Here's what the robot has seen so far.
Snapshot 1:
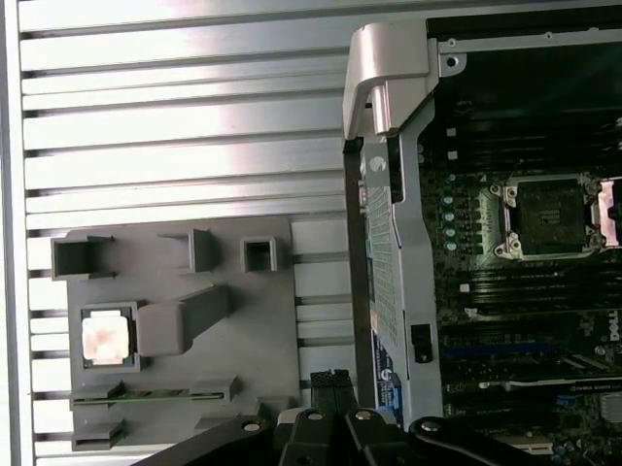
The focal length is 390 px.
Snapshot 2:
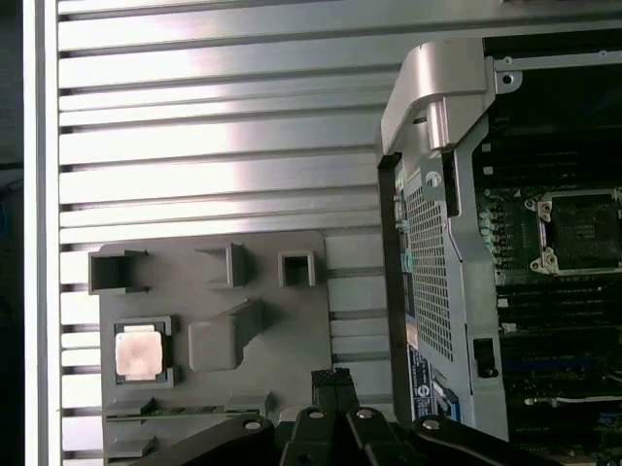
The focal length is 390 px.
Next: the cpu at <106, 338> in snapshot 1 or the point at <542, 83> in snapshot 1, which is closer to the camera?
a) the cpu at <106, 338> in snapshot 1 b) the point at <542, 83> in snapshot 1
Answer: b) the point at <542, 83> in snapshot 1
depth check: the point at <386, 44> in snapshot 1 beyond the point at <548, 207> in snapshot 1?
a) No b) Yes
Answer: a) No
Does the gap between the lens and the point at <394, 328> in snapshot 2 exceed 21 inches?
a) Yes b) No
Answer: b) No
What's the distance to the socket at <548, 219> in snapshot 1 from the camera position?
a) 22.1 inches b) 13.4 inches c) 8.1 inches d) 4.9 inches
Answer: b) 13.4 inches
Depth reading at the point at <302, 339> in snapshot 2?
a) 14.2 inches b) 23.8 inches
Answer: a) 14.2 inches
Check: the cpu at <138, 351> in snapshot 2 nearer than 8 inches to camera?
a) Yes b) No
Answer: b) No
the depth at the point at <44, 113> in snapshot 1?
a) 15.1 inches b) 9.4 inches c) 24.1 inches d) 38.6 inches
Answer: a) 15.1 inches
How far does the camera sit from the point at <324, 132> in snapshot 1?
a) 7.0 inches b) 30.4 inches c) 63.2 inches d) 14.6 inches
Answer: d) 14.6 inches
